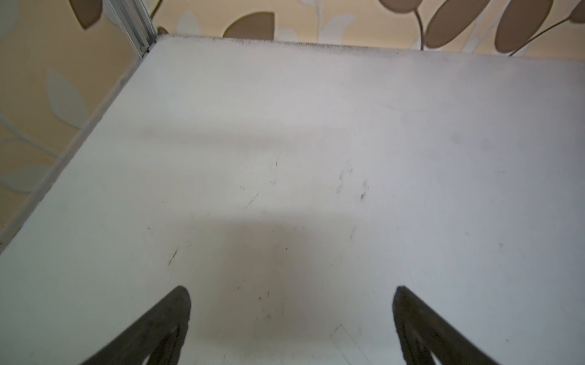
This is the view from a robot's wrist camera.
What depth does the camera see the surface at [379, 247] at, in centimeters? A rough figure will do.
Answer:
Around 18 centimeters.
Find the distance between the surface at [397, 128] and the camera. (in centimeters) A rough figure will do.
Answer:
Around 25 centimeters.
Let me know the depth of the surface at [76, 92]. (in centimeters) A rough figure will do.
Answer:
Around 27 centimeters.
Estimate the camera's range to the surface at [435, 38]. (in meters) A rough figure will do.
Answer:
Around 0.35 meters.
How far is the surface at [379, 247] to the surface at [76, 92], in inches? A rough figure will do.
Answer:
Around 16 inches.
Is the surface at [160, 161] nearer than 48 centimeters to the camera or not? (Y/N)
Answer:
Y.
